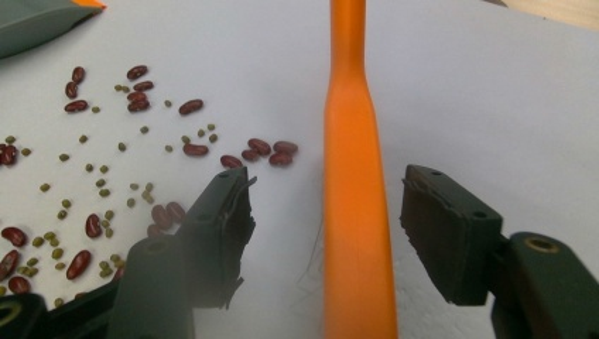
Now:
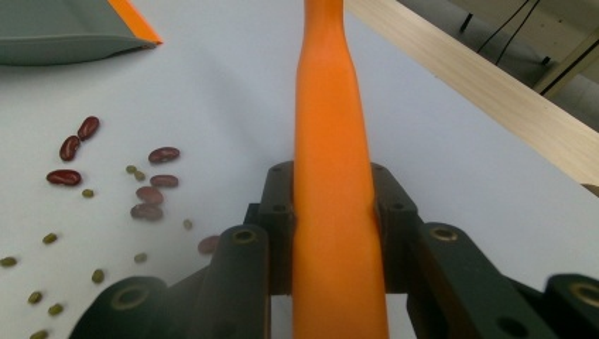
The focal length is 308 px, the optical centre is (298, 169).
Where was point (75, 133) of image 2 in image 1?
[71, 80]
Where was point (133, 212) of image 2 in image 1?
[129, 108]
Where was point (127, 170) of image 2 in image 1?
[116, 88]
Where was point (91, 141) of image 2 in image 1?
[83, 83]
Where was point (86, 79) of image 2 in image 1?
[62, 48]
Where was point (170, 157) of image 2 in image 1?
[142, 72]
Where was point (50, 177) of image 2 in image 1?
[66, 108]
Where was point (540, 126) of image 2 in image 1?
out of view
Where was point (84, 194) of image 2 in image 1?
[92, 110]
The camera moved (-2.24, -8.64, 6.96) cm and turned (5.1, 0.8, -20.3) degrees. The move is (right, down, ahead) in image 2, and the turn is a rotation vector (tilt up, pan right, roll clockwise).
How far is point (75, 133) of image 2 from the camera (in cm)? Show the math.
In image 1: (71, 80)
Lens distortion: small
Corrected for the turn = (71, 80) rotated by (-5.1, -0.8, 20.3) degrees = (111, 36)
Disparity in y = 36 - 133 = -97 px
Pixels from centre = 36 - 169 = -133 px
Depth = (focal length * move down - pixels from centre * move ahead) / disparity = (308 * (-8.64) - (-133) * 6.96) / (-97) = (-2661.12 - (-925.68)) / (-97) = -1735.44 / (-97) = 17.9 cm
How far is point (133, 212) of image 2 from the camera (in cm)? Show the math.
In image 1: (129, 108)
Lens distortion: small
Corrected for the turn = (129, 108) rotated by (-5.1, -0.8, 20.3) degrees = (154, 81)
Disparity in y = 81 - 212 = -131 px
Pixels from centre = 81 - 169 = -88 px
Depth = (focal length * move down - pixels from centre * move ahead) / disparity = (308 * (-8.64) - (-88) * 6.96) / (-131) = (-2661.12 - (-612.48)) / (-131) = -2048.64 / (-131) = 15.6 cm
